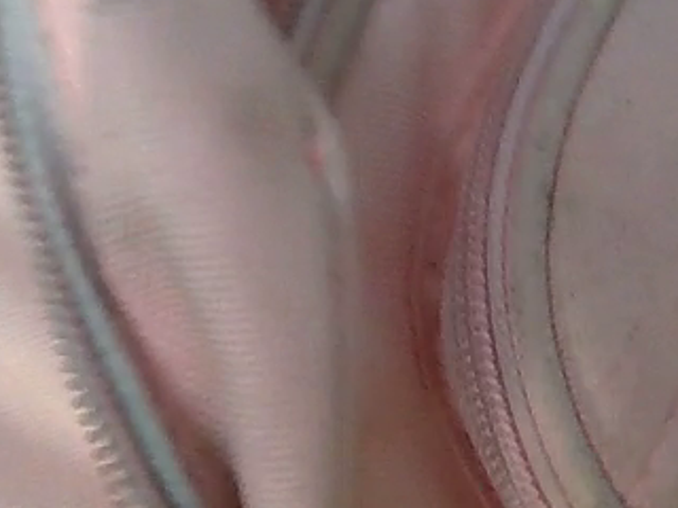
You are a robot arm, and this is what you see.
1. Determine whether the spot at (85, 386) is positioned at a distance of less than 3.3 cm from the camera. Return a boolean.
False
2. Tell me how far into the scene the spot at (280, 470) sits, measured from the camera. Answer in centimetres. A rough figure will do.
7
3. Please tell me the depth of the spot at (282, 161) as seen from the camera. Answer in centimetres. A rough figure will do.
8
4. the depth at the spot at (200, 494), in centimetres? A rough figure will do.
7
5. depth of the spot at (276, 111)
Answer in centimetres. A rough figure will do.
8
